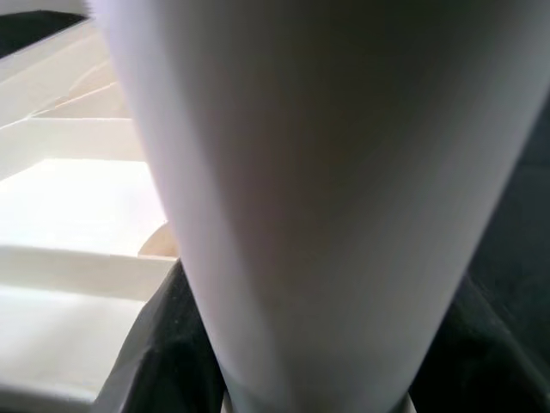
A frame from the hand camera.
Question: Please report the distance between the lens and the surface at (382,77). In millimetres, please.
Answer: 40 mm

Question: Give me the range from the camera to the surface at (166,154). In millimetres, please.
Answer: 51 mm

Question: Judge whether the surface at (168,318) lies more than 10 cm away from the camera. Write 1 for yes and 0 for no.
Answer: 0

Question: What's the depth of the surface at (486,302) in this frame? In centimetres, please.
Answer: 6.2 cm

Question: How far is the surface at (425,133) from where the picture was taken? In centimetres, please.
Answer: 4.4 cm

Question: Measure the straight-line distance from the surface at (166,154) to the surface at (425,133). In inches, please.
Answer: 1.4 in

